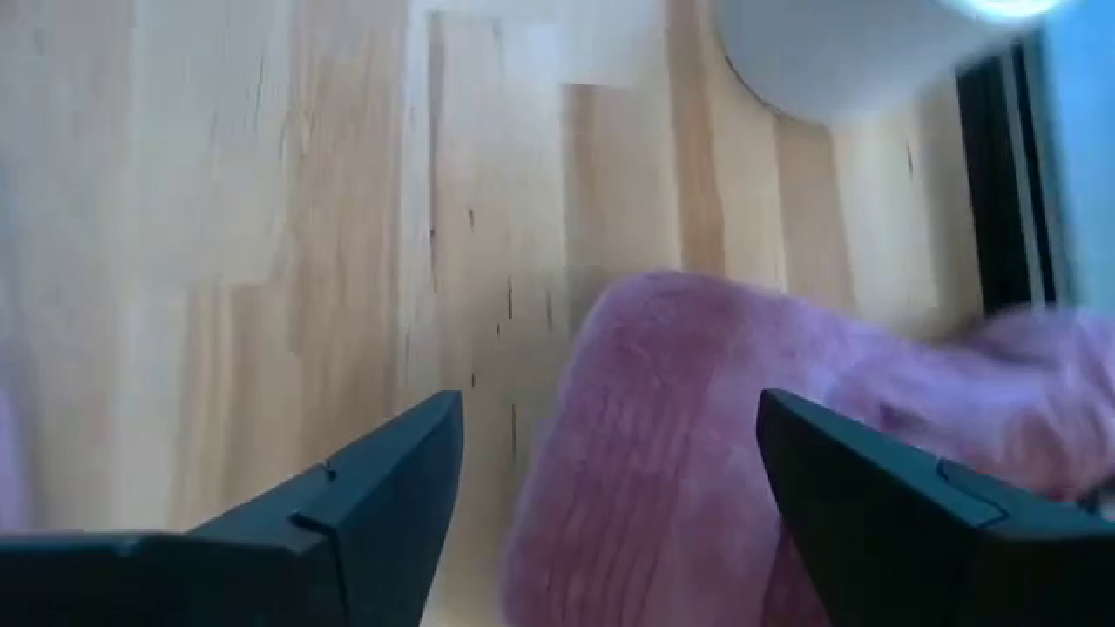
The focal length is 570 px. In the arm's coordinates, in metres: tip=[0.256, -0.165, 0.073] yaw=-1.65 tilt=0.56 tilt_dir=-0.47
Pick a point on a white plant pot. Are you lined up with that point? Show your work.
White plant pot: at (856, 42)
Going straight down, the gripper lands at: (559, 410)
Error right in the image ≈ 0.089 m
Error up in the image ≈ 0.114 m
Image right, in the arm's axes = (cos(yaw), sin(yaw)) = (cos(-1.65), sin(-1.65)) = (-0.079, -0.997)
Image up, in the arm's axes = (-sin(yaw), cos(yaw)) = (0.997, -0.079)
Move = error right × image right + error up × image up = 0.089 × (-0.079, -0.997) + 0.114 × (0.997, -0.079) = (0.107, -0.098) m
Target = tip + move = (0.256, -0.165) + (0.107, -0.098) = (0.363, -0.263) m
Length of the move = √(0.107² + (-0.098)²) = 0.145 m
Lined up (within 0.02 m)? 0.145 ≥ 0.02, so no
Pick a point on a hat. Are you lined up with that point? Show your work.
Hat: at (732, 410)
Going straight down, the gripper lands at: (559, 410)
Error right in the image ≈ 0.050 m
Error up in the image ≈ 0.000 m
Image right, in the arm's axes = (cos(yaw), sin(yaw)) = (cos(-1.65), sin(-1.65)) = (-0.079, -0.997)
Image up, in the arm's axes = (-sin(yaw), cos(yaw)) = (0.997, -0.079)
Move = error right × image right + error up × image up = 0.050 × (-0.079, -0.997) + 0.000 × (0.997, -0.079) = (-0.004, -0.050) m
Target = tip + move = (0.256, -0.165) + (-0.004, -0.050) = (0.252, -0.215) m
Length of the move = √((-0.004)² + (-0.050)²) = 0.050 m
Lined up (within 0.02 m)? 0.050 ≥ 0.02, so no
